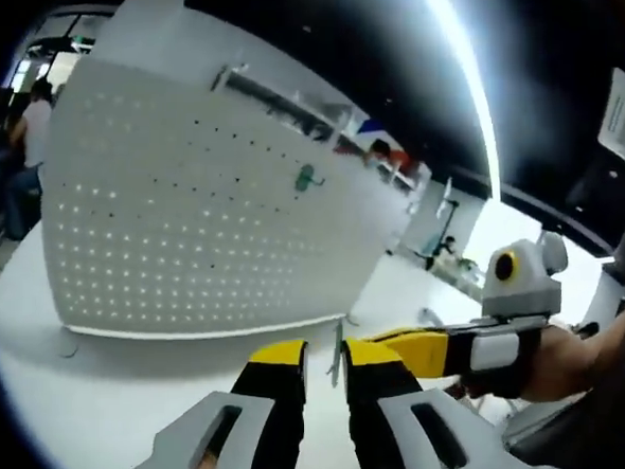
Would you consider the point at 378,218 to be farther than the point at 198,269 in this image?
Yes

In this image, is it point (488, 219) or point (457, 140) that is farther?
point (488, 219)

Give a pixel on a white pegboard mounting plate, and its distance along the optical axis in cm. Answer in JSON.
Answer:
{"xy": [181, 240], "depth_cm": 25.9}

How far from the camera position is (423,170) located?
4.542 m

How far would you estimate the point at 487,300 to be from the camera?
14.8 cm

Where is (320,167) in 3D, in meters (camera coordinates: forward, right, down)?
(0.347, 0.012, -0.106)

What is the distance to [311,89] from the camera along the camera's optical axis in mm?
2718

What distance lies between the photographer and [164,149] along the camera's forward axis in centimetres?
20.0

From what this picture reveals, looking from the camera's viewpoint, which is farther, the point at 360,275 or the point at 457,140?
the point at 457,140

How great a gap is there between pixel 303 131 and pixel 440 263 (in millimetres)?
2855

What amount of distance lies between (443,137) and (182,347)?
168.73 inches

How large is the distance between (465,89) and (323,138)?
2133 millimetres

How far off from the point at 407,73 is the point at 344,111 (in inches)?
39.80

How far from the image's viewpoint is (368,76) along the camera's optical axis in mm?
2500

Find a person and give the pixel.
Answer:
(28, 134)

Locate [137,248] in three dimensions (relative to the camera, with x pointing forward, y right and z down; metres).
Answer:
(0.222, -0.223, 0.017)

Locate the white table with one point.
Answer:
(97, 399)

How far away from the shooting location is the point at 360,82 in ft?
8.770

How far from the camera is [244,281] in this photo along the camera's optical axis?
0.352m

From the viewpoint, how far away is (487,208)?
4.079 metres

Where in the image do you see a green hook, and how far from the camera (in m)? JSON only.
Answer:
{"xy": [307, 177], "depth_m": 0.341}
